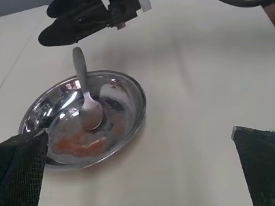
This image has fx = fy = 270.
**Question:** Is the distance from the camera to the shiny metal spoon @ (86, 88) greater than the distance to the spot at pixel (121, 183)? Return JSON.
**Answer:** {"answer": true}

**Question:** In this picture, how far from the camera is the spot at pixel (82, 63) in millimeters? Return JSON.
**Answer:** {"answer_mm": 305}

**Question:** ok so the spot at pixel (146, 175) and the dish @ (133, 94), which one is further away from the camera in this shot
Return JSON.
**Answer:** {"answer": "dish @ (133, 94)"}

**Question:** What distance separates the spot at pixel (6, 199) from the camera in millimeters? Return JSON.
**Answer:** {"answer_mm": 62}

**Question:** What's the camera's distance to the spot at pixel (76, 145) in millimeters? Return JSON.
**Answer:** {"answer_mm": 279}

